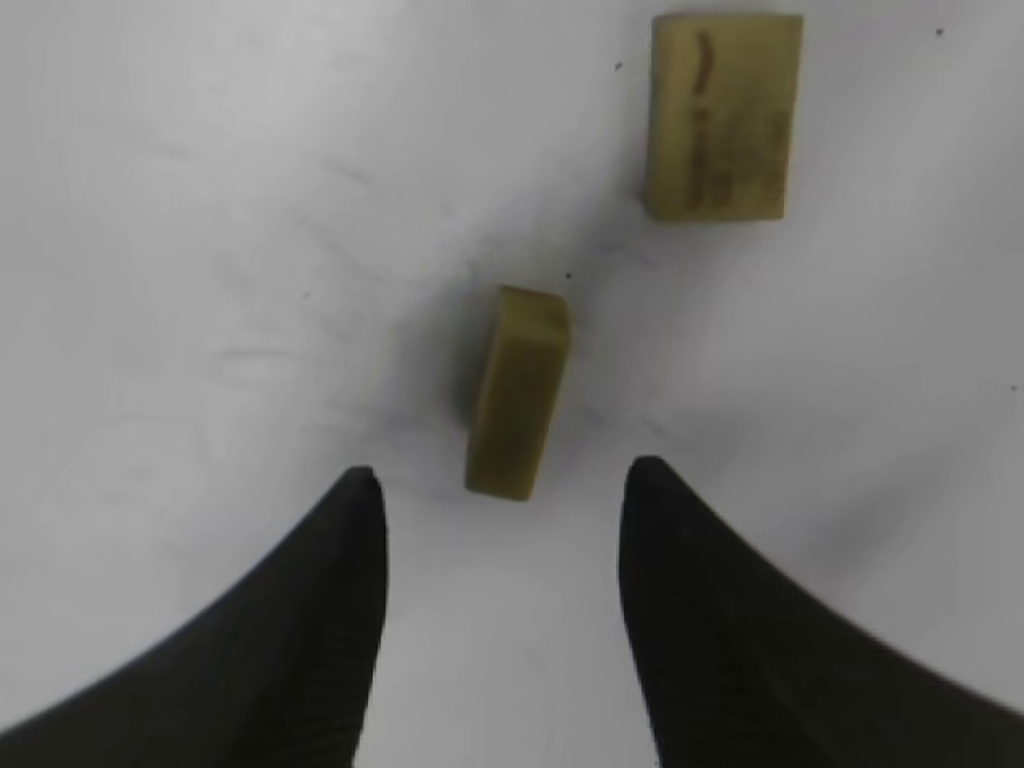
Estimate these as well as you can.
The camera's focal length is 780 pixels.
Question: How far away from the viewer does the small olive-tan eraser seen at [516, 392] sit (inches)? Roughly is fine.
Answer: 5

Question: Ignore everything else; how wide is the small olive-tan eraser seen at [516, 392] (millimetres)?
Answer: 13

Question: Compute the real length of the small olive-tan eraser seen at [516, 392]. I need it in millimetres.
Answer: 38

